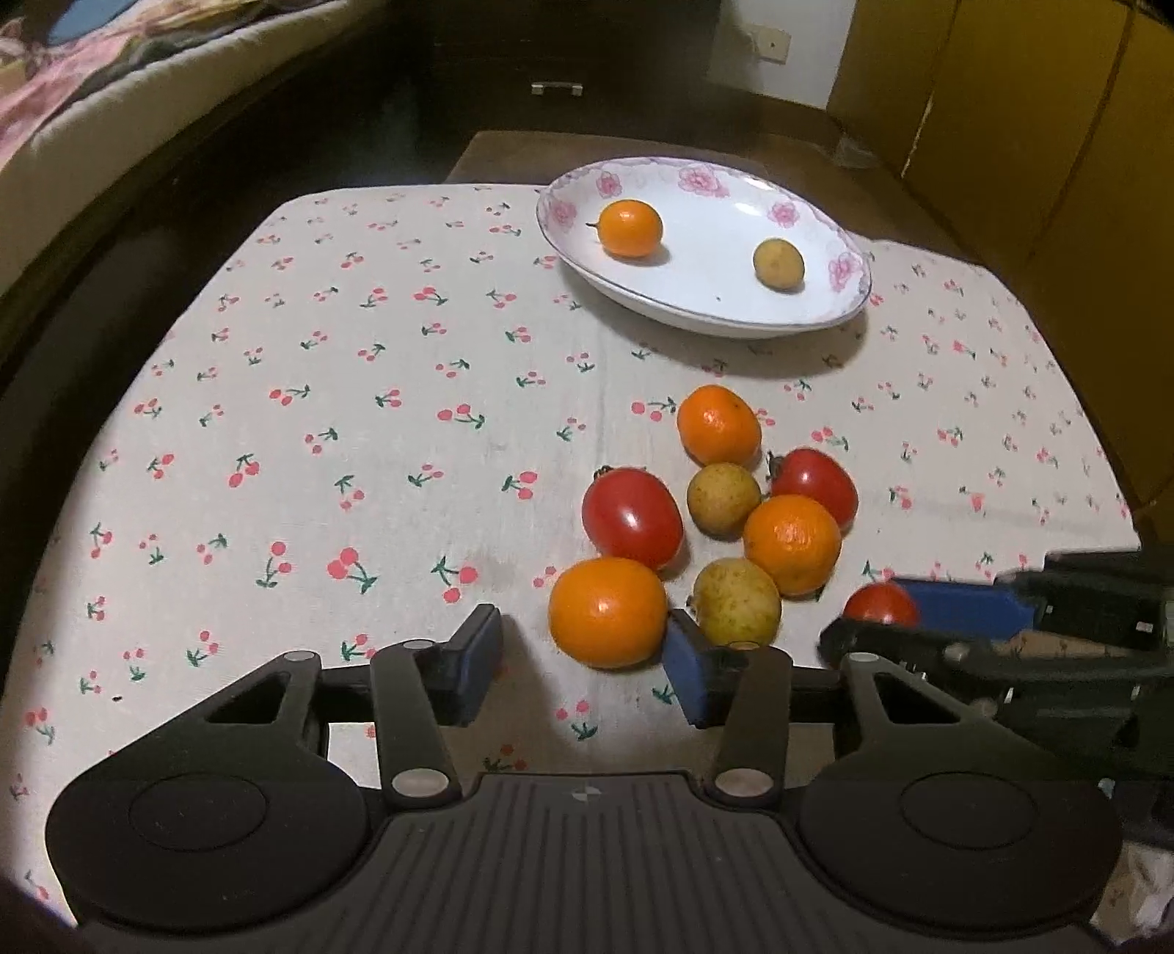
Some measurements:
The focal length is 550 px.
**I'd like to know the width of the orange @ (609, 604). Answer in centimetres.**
3.4 centimetres, roughly.

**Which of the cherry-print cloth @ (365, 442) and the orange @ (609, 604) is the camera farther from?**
The cherry-print cloth is the more distant one.

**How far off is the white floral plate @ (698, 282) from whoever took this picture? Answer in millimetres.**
It's about 276 millimetres away.

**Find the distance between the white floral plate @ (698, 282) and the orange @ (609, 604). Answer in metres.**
0.200 metres

